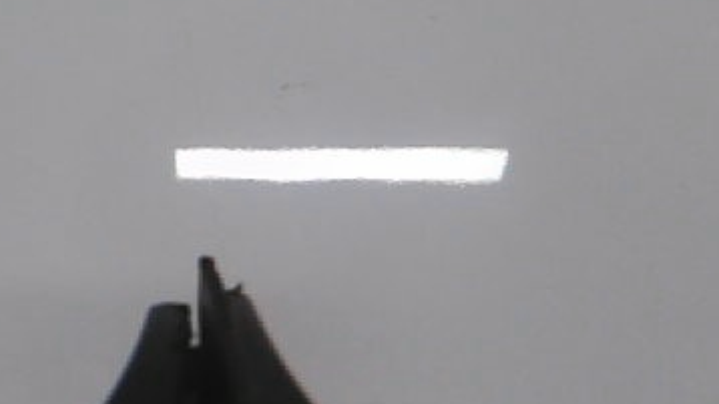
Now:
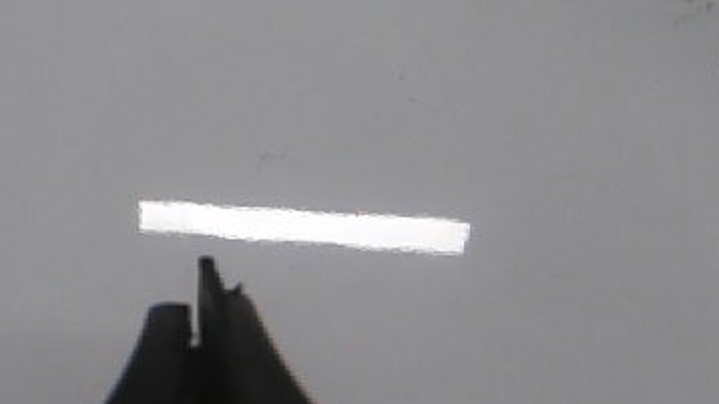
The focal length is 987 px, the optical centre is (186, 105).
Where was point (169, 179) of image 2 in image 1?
[192, 123]
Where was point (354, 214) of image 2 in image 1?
[379, 139]
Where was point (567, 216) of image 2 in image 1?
[599, 126]
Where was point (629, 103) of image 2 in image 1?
[660, 5]
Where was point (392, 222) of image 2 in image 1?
[419, 144]
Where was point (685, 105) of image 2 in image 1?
out of view
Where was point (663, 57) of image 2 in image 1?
out of view
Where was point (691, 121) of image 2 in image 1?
out of view
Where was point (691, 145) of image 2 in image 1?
out of view
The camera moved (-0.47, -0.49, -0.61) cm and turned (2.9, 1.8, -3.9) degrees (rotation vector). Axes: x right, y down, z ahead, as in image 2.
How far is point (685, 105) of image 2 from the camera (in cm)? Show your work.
Match in image 1: out of view, so can't triangulate
Depth by eye: about 34.0 cm
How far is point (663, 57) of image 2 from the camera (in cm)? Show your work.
Match in image 1: out of view, so can't triangulate
Depth by eye: about 34.4 cm
